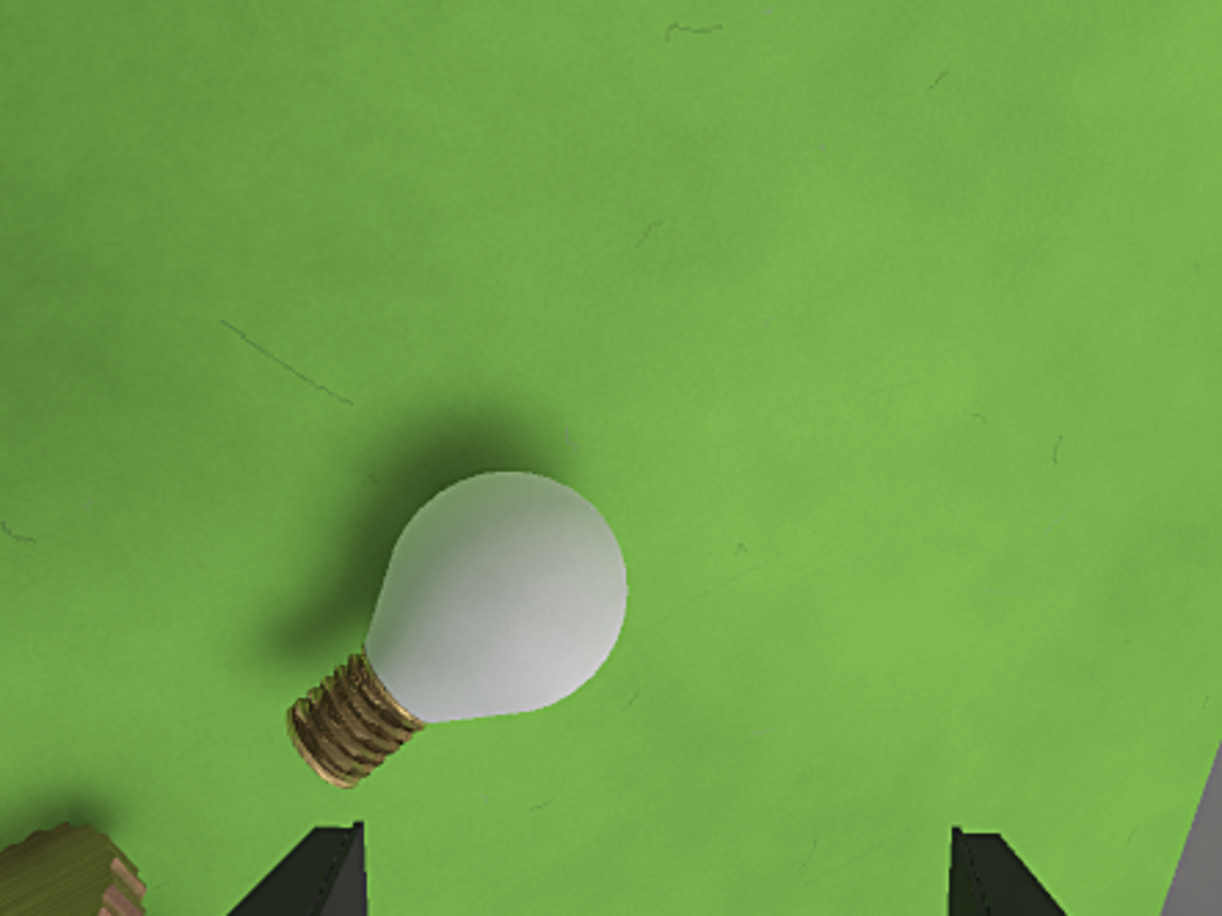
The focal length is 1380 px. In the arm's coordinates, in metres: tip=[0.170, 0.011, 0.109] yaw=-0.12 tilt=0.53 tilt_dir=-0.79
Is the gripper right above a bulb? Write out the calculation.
Bulb: pixel (470, 622)
Spot straight below the gripper: (540, 644)
Error right in the image ≈ -0.007 m
Error up in the image ≈ 0.003 m
Image right, in the arm's axes = (cos(yaw), sin(yaw)) = (cos(-0.12), sin(-0.12)) = (0.993, -0.120)
Image up, in the arm's axes = (-sin(yaw), cos(yaw)) = (0.120, 0.993)
Move = error right · image right + error up · image up = -0.007 · (0.993, -0.120) + 0.003 · (0.120, 0.993) = (-0.007, 0.004) m
Target = tip + move = (0.170, 0.011) + (-0.007, 0.004) = (0.163, 0.015) m
Distance to move = √((-0.007)² + 0.004²) = 0.008 m
Lined up (within 0.02 m)? 0.008 < 0.02, so yes
